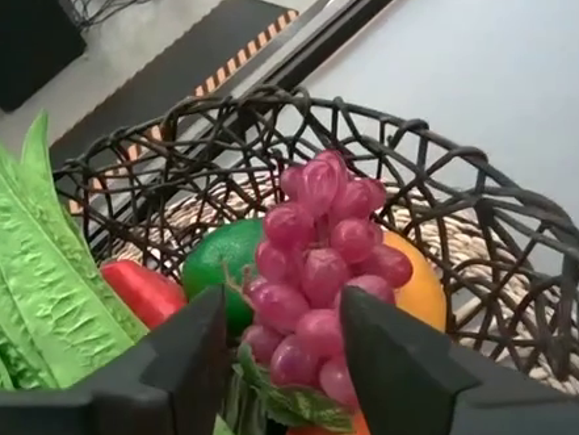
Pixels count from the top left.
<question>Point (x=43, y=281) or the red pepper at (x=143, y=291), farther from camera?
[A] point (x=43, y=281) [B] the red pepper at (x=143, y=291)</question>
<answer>B</answer>
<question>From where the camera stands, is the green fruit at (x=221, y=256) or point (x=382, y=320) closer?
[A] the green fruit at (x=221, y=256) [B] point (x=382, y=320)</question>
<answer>B</answer>
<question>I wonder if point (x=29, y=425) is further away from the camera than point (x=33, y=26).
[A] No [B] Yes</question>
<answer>A</answer>
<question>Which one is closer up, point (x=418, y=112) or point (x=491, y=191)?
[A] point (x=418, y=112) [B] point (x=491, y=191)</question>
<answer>B</answer>
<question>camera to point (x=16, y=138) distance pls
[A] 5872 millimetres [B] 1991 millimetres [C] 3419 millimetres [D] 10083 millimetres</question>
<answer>B</answer>
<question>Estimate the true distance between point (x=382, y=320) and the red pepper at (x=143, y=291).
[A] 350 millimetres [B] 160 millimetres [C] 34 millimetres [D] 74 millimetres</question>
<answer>B</answer>
